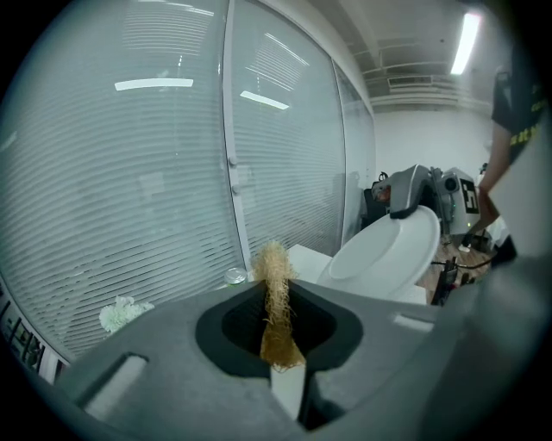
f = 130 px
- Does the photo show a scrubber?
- Yes
